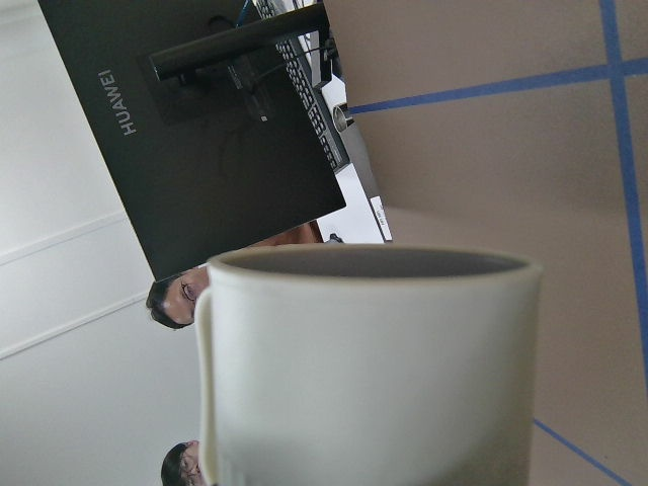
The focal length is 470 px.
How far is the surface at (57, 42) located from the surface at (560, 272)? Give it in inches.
29.2 in.
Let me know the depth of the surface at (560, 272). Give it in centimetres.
43.1 cm.
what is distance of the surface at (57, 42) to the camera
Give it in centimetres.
69.2 cm.
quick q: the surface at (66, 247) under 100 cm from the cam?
No.
